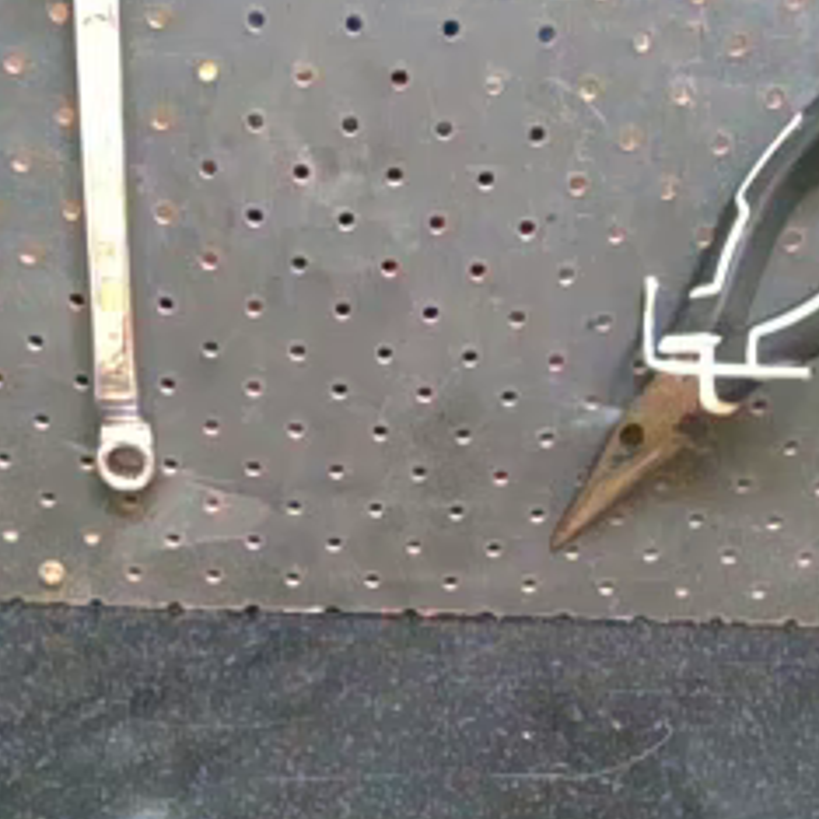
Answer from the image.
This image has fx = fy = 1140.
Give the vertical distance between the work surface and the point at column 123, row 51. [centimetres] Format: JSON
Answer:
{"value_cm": 17.2}
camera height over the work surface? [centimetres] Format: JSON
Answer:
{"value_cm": 23.0}
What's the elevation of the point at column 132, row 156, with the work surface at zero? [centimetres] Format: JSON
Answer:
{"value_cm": 14.4}
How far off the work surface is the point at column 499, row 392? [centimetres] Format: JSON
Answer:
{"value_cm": 7.9}
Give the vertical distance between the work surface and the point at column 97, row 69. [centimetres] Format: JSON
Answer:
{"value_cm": 16.8}
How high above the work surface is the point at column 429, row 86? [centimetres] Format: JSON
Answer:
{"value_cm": 16.6}
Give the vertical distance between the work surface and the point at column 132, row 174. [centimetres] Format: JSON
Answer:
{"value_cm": 14.0}
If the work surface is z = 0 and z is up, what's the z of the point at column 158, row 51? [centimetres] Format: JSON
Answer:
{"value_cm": 17.2}
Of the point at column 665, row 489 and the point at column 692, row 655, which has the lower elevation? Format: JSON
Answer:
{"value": "point at column 692, row 655"}
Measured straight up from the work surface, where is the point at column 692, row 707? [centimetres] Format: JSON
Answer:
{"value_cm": 0.0}
